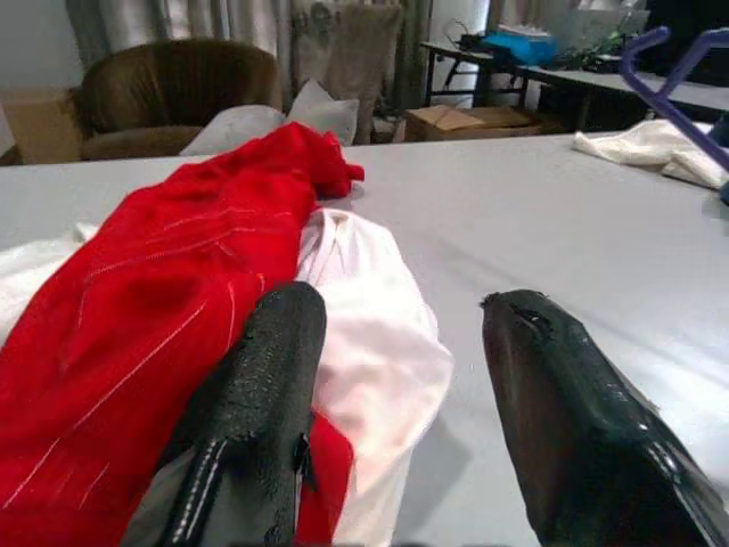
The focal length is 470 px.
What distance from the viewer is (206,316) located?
0.14 metres

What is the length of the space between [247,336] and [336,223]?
0.19 meters

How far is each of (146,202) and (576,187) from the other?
1.520ft

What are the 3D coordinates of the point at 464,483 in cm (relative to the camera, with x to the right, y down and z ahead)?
(4.3, 9.2, 20.3)

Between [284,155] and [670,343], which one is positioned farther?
[284,155]

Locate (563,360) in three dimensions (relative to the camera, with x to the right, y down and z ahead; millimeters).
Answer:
(30, 13, 70)

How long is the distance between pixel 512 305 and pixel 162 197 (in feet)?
1.22

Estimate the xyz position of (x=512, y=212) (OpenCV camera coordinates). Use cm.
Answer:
(14.8, -6.4, 47.2)

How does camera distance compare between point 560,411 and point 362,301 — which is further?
point 362,301

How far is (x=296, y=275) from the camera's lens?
0.23 metres

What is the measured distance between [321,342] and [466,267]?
290mm

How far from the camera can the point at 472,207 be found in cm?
47.8

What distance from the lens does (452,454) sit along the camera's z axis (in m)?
0.22

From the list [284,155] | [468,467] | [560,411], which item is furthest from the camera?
[284,155]

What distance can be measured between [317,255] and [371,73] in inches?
46.45

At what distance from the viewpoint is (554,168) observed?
24.16 inches

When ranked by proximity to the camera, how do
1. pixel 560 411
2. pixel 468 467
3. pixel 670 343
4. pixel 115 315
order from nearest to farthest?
pixel 560 411 → pixel 115 315 → pixel 468 467 → pixel 670 343

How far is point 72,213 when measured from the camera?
1.426 feet

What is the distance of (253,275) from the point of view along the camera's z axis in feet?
0.59

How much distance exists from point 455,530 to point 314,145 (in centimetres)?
34.1

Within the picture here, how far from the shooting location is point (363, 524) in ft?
0.52

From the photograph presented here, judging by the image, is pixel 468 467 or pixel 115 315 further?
pixel 468 467

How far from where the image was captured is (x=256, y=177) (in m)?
0.39
